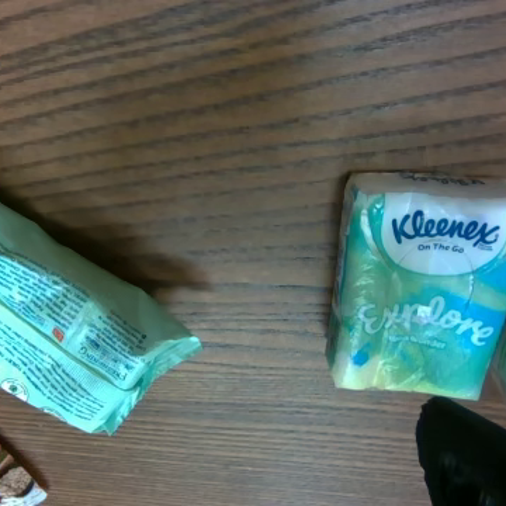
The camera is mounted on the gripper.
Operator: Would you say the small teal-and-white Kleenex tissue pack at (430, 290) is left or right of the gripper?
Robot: right
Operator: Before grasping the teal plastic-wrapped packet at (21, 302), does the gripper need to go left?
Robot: yes
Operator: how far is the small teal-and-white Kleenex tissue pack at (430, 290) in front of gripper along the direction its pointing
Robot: 0.052 metres
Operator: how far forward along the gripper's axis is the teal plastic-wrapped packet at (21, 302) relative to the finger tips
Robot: 0.071 metres
